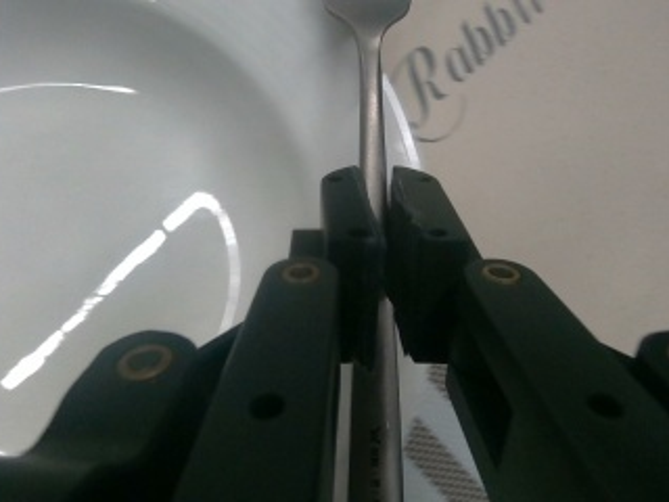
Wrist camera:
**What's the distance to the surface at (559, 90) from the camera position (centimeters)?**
Around 17.9 cm.

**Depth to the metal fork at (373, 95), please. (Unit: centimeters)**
Around 12.3 cm.

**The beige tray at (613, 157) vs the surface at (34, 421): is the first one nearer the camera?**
No.

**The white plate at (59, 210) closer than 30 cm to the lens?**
Yes.

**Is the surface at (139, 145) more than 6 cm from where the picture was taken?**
Yes.

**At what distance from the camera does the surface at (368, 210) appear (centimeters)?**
Around 9.5 cm.

